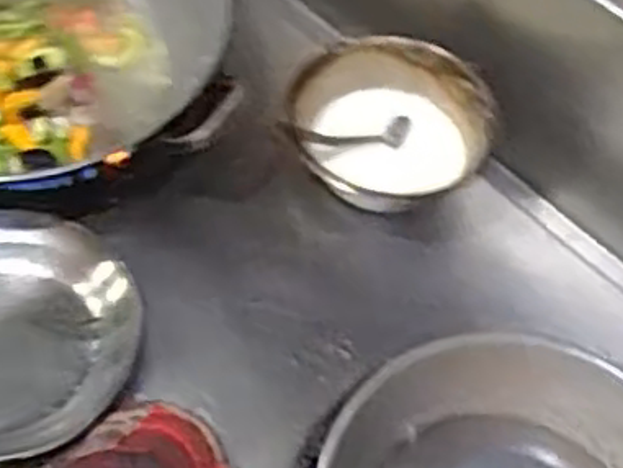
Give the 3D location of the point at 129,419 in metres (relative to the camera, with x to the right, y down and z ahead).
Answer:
(-0.133, 0.136, 0.743)

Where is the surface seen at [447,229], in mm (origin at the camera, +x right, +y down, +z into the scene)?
(119, -4, 912)

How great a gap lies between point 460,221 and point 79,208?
33.5 centimetres

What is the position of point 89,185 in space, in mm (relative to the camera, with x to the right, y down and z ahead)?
(-195, -42, 885)

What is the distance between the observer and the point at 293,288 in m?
0.862

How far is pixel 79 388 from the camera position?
780 millimetres

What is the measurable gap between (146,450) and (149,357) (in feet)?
0.336

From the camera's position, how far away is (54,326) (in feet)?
2.658

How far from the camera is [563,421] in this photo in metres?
0.765

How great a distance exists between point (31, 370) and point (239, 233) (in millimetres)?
211

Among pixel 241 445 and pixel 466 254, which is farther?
pixel 466 254

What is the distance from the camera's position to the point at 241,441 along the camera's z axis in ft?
2.541

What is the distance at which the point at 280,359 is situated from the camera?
2.692ft

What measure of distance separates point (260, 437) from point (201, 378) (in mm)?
68

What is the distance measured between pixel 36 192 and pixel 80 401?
20.7 cm

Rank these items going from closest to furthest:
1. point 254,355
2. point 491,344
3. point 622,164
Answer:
point 491,344
point 254,355
point 622,164

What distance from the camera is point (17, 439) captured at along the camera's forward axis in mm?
738

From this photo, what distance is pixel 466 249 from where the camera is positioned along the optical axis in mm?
904

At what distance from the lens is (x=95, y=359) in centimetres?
79.7

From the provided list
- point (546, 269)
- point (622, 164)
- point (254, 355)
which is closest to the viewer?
point (254, 355)

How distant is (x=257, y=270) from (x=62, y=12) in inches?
12.80

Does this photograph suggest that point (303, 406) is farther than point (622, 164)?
No

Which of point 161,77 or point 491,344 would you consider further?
point 161,77
